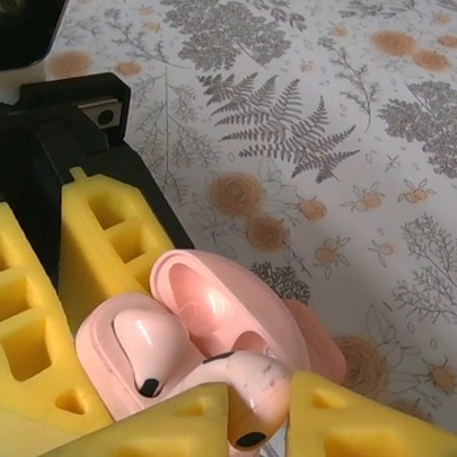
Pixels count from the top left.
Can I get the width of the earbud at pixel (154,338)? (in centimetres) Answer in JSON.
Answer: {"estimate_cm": 1.3}
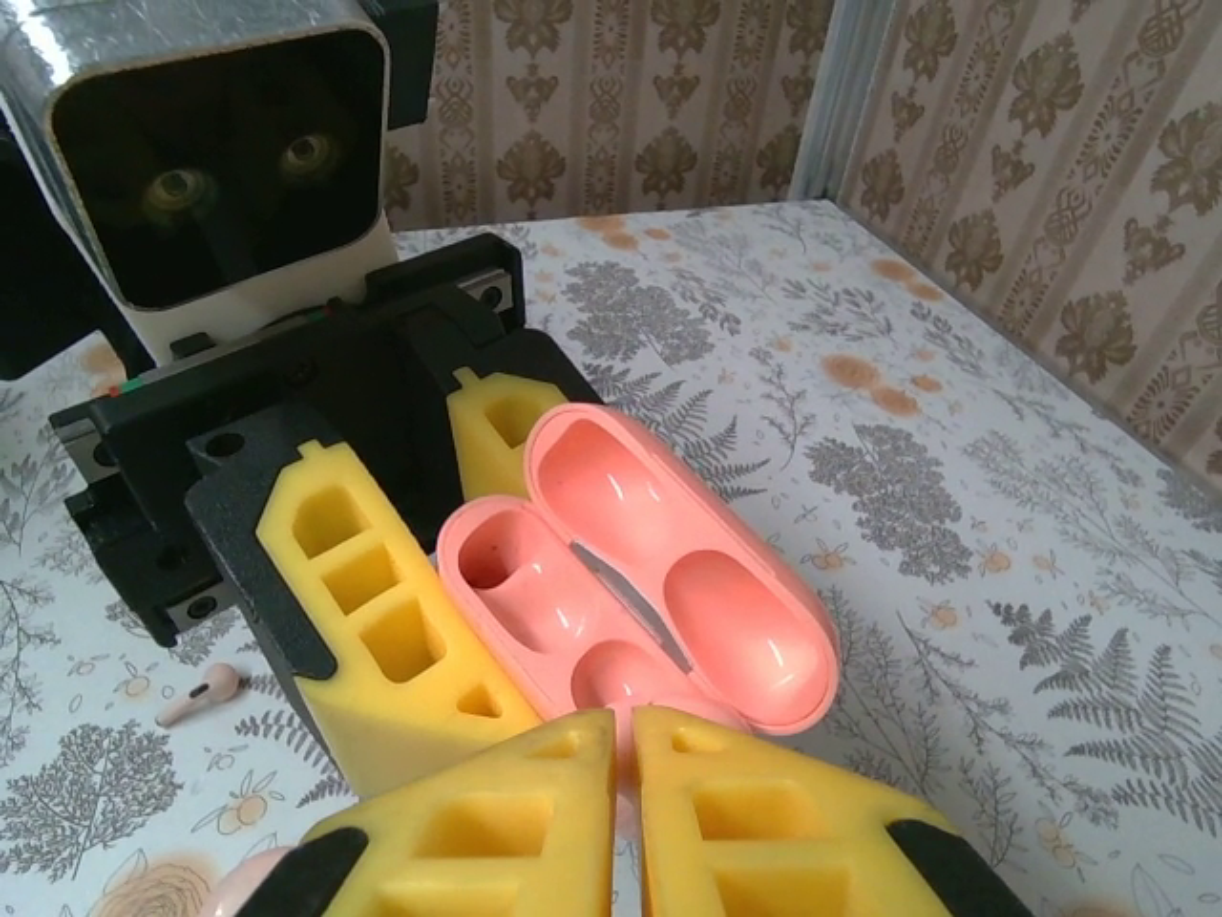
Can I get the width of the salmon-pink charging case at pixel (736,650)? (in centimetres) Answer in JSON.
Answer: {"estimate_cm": 5.2}
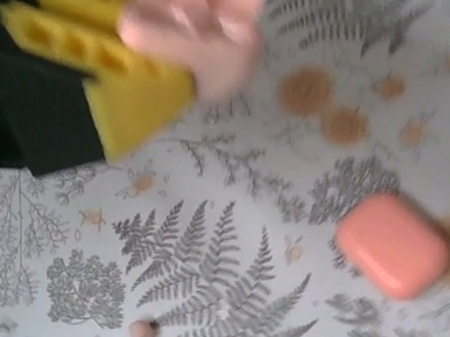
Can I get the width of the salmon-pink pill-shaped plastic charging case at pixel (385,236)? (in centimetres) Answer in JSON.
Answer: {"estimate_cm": 5.8}
